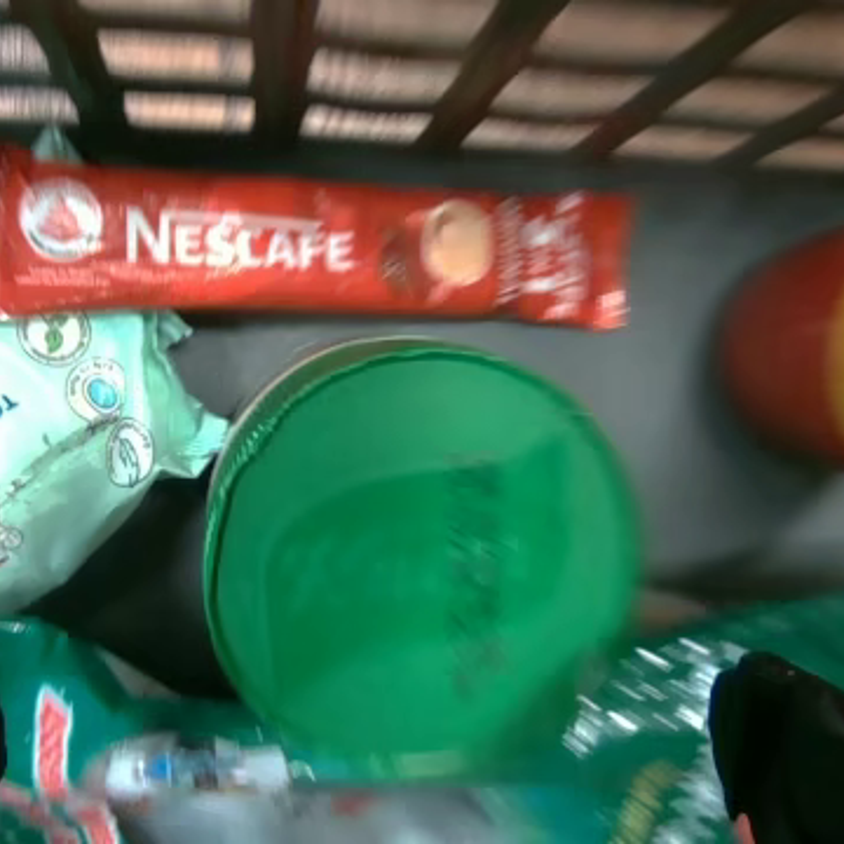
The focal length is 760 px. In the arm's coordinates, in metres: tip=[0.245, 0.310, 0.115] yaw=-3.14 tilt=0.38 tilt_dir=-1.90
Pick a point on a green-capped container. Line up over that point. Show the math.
Green-capped container: pixel (423, 531)
Where the gripper would land: (349, 642)
Error right in the picture ≈ 0.011 m
Error up in the picture ≈ 0.017 m
Picture right, in the arm's axes = (cos(yaw), sin(yaw)) = (cos(-3.14), sin(-3.14)) = (-1.000, -0.002)
Picture up, in the arm's axes = (-sin(yaw), cos(yaw)) = (0.002, -1.000)
Move = error right × picture right + error up × picture up = 0.011 × (-1.000, -0.002) + 0.017 × (0.002, -1.000) = (-0.011, -0.017) m
Goal = tip + move = (0.245, 0.310) + (-0.011, -0.017) = (0.234, 0.293) m
Distance to move = √((-0.011)² + (-0.017)²) = 0.02025 m
Already lined up (within 0.02 m)? 0.02025 ≥ 0.02, so no
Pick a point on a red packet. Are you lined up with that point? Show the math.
Red packet: pixel (73, 237)
Where the gripper would land: (349, 642)
Error right in the picture ≈ -0.048 m
Error up in the picture ≈ 0.063 m
Picture right, in the arm's axes = (cos(yaw), sin(yaw)) = (cos(-3.14), sin(-3.14)) = (-1.000, -0.002)
Picture up, in the arm's axes = (-sin(yaw), cos(yaw)) = (0.002, -1.000)
Move = error right × picture right + error up × picture up = -0.048 × (-1.000, -0.002) + 0.063 × (0.002, -1.000) = (0.048, -0.063) m
Goal = tip + move = (0.245, 0.310) + (0.048, -0.063) = (0.293, 0.247) m
Distance to move = √(0.048² + (-0.063)²) = 0.079 m
Lined up (within 0.02 m)? 0.079 ≥ 0.02, so no
